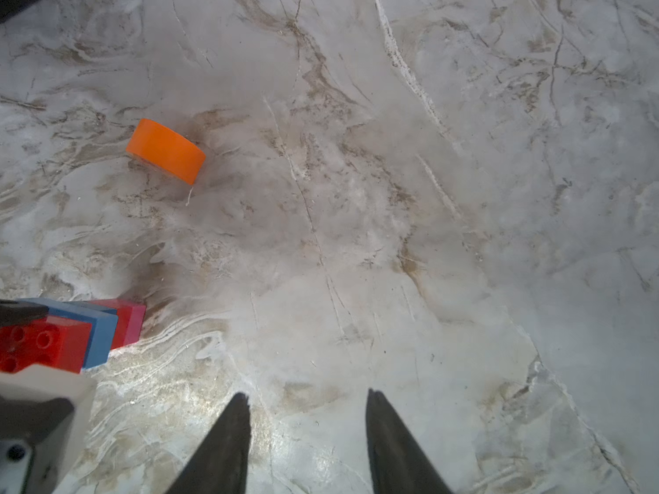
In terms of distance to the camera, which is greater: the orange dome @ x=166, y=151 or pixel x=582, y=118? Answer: pixel x=582, y=118
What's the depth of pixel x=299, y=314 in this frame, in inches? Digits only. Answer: 10.6
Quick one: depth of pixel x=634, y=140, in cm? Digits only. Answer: 29.4
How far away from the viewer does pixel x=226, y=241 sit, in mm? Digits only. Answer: 274
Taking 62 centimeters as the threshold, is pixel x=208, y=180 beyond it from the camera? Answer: No
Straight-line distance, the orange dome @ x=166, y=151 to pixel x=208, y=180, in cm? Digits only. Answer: 4.4
